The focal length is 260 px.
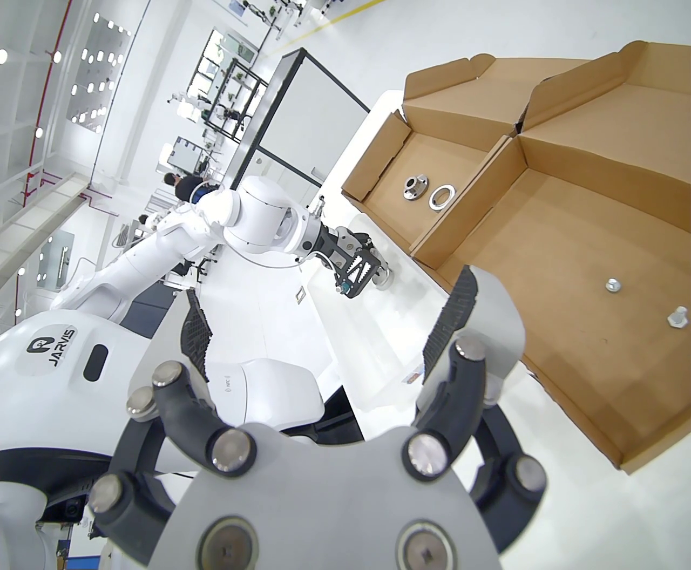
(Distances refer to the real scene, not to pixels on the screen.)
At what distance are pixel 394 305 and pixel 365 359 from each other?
0.392 feet

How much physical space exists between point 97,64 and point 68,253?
11.646ft

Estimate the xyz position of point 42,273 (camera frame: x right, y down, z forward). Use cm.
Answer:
(-559.2, -7.6, 480.1)

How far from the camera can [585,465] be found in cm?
22.6

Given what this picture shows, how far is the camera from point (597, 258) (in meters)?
0.269

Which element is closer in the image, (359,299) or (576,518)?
(576,518)

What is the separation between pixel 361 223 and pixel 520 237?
1.136 feet

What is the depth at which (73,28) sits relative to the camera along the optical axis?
3.631 metres

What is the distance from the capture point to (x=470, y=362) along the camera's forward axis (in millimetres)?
69

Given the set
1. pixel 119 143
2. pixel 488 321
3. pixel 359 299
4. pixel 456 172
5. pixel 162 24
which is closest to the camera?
pixel 488 321

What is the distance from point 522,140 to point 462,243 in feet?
0.531

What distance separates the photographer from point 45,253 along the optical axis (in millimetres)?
4767

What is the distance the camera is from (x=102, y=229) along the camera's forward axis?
16.988ft

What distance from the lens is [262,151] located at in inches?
38.22

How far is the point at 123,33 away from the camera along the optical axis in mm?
4064

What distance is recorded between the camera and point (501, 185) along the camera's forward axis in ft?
1.220

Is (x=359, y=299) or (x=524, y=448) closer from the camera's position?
(x=524, y=448)

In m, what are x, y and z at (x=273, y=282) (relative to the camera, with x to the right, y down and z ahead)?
(-0.607, 0.052, 2.760)

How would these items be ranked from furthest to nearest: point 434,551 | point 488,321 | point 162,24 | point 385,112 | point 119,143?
point 119,143 → point 162,24 → point 385,112 → point 488,321 → point 434,551

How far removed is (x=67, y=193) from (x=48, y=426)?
6748 mm

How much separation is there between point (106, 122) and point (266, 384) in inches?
259.92

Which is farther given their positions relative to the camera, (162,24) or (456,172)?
(162,24)

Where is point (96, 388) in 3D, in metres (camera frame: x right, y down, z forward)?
(-0.343, 0.164, 0.369)
